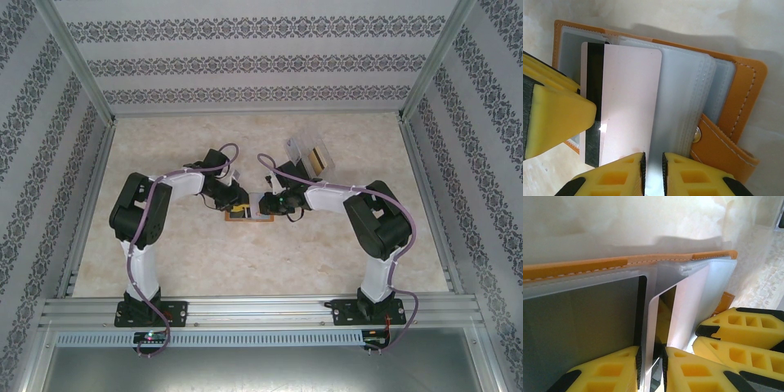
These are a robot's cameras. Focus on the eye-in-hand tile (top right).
[INFO] distance the open card holder at pixel column 745, row 90 to the white card at pixel column 629, row 98: 6 cm.
[INFO] the open card holder at pixel column 745, row 90 or the white card at pixel column 629, row 98 nearer camera: The open card holder.
[INFO] estimated depth of the point at column 675, row 20: 9 cm.
[INFO] the point at column 708, row 97 camera depth: 8 cm.
[INFO] distance from camera to the point at column 770, row 23: 7 cm.
